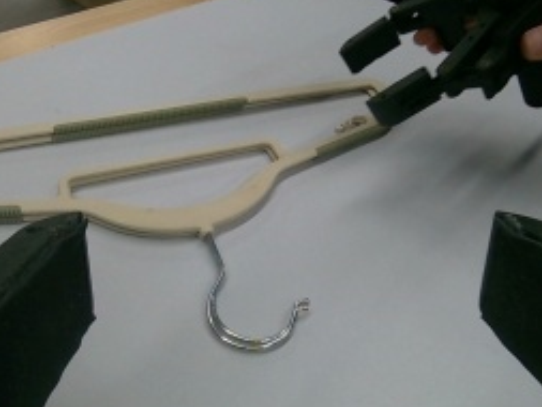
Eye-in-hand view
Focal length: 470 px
the point at column 136, row 326 distance from viewpoint - 23 cm
the point at column 474, row 343 distance from viewpoint - 25 cm
the point at column 305, row 311 distance from viewpoint - 25 cm
the point at column 151, row 210 distance from viewpoint - 28 cm
